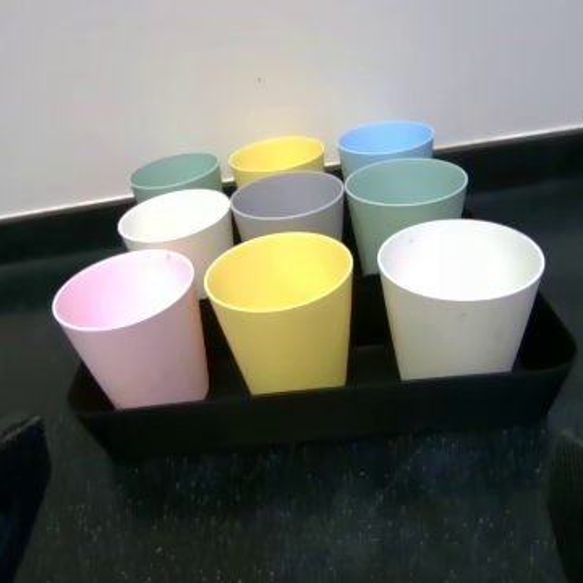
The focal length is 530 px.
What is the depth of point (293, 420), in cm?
27.9
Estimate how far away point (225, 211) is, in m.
0.367
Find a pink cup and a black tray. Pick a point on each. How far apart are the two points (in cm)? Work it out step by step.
Pink cup: at (130, 331), depth ~ 26.2 cm
Black tray: at (480, 402), depth ~ 26.9 cm
Gap in the image plane ~ 18.2 cm
Depth gap = 26.9 - 26.2 = 0.7 cm
Distance = sqrt(gap in the image plane**2 + depth gap**2) = sqrt(18.2**2 + 0.7**2) = 18.2 cm
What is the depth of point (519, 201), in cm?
46.4
